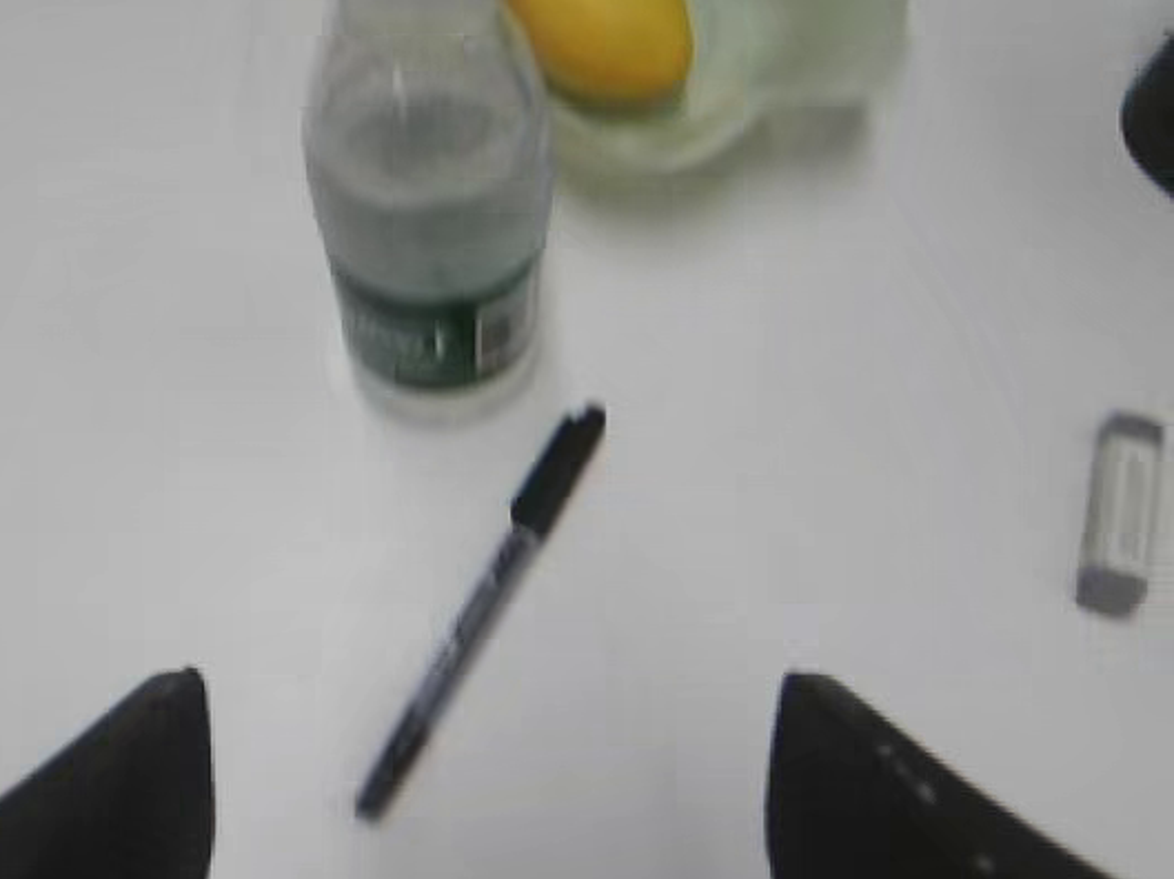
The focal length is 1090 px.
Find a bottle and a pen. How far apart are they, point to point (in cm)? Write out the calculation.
Bottle: pixel (427, 114), depth ≈ 22.8 cm
Pen: pixel (535, 509), depth ≈ 31.1 cm
Gap across the image ≈ 9.1 cm
Depth gap = 31.1 − 22.8 = 8.3 cm
Straight-line distance = √(gap across the image² + depth gap²) = √(9.1² + 8.3²) = 12.3 cm
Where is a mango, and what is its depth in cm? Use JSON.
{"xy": [604, 25], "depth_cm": 34.4}
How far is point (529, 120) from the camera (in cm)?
23.9
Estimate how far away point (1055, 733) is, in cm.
29.5
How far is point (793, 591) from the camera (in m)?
0.311
